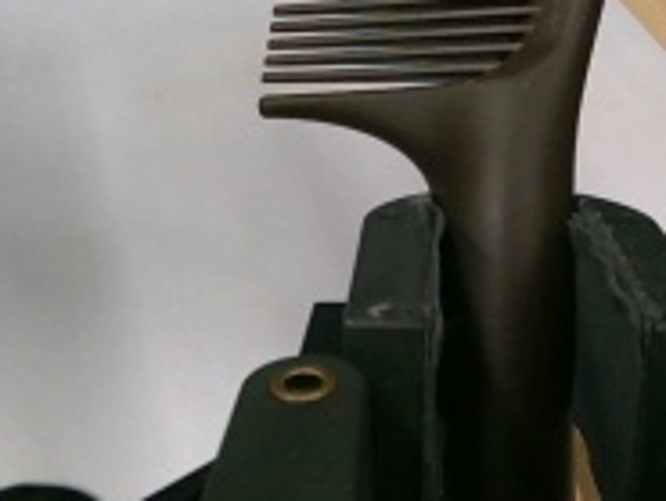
the comb near x=509, y=203/the point at x=178, y=117 farther from lens ... The point at x=178, y=117.
distance from camera to the point at x=23, y=300 ... 33.5 cm.
the point at x=99, y=290/the point at x=520, y=12 closer to camera ... The point at x=520, y=12.
